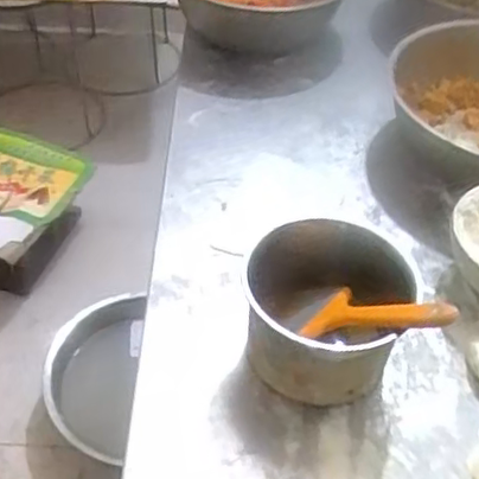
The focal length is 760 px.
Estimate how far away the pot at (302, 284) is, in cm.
59.9
